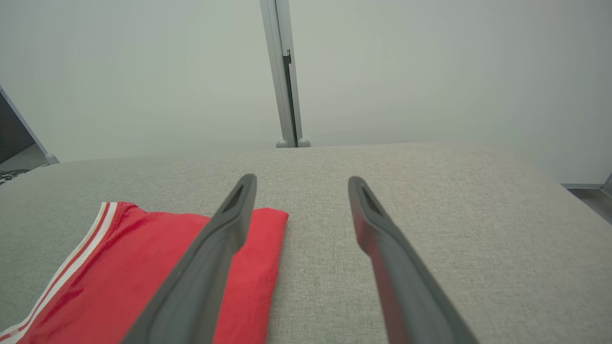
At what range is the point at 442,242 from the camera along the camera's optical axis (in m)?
0.234

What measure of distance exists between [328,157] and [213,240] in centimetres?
33.9

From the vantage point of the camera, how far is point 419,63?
588 millimetres

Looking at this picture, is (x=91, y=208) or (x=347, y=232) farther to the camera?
(x=91, y=208)

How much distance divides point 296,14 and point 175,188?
1.600ft

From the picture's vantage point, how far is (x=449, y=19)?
20.85 inches

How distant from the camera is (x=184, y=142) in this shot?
0.796 metres

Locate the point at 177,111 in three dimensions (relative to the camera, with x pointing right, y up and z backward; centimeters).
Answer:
(-40.4, 18.4, -73.6)

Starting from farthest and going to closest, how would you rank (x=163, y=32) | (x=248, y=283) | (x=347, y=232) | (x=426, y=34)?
(x=163, y=32) → (x=426, y=34) → (x=347, y=232) → (x=248, y=283)

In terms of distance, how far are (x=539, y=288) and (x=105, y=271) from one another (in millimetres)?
379

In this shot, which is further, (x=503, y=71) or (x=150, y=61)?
(x=150, y=61)

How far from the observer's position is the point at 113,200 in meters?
0.348

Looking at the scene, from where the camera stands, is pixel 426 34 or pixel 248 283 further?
pixel 426 34

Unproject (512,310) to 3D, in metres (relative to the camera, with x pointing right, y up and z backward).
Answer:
(0.166, -0.113, -0.178)

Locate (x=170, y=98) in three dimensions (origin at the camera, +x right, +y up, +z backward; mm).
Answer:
(-414, 219, -716)

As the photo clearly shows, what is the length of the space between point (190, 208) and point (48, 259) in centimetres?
16.7

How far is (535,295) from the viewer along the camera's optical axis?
0.605 ft

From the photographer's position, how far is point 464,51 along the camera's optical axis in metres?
0.559

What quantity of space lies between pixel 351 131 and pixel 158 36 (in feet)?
1.967

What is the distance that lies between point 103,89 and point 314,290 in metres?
0.902

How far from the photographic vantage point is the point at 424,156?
1.232ft

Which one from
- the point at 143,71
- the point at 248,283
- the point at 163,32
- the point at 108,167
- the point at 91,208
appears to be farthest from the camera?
the point at 143,71

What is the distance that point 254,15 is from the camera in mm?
573
